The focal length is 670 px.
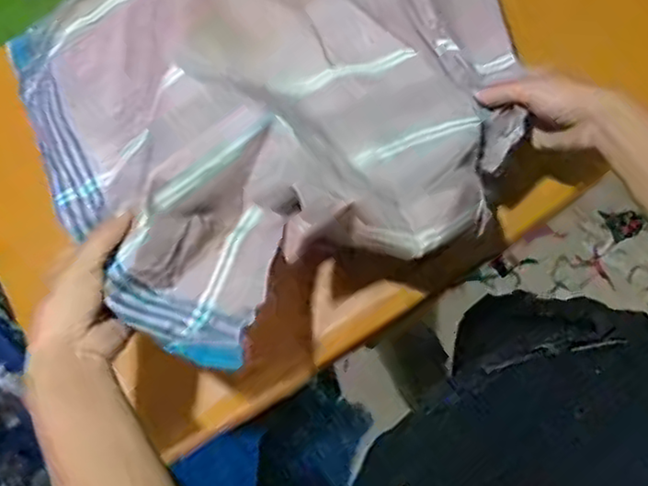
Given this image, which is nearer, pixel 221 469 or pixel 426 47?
pixel 426 47

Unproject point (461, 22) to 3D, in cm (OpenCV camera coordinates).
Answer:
(12.8, -20.4, 59.1)

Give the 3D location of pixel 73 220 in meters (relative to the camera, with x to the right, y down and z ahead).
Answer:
(-0.175, -0.018, 0.485)

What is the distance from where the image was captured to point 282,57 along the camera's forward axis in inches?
21.16

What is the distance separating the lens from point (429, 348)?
1326 millimetres

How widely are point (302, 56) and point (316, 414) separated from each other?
0.881m

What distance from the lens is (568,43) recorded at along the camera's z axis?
3.418 ft

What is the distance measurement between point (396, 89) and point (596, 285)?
927 millimetres

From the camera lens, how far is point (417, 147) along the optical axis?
522mm

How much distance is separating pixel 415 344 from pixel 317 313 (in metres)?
0.752

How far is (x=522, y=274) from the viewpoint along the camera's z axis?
133.5 centimetres

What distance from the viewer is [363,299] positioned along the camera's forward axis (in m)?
0.620

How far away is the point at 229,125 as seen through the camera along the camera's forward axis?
453mm

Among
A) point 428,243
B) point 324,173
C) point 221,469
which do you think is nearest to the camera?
point 324,173

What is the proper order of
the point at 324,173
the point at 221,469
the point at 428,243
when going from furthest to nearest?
the point at 221,469, the point at 428,243, the point at 324,173

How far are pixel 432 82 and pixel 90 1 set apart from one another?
32.2 cm

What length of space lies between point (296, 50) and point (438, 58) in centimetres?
11.8

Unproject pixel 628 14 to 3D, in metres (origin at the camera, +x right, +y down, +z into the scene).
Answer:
(0.463, -0.347, 0.954)

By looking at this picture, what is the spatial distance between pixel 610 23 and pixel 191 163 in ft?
2.645

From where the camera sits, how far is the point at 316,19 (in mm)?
560

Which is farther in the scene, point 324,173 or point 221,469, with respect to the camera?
point 221,469

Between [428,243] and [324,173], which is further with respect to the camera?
[428,243]

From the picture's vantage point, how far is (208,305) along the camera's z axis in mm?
476
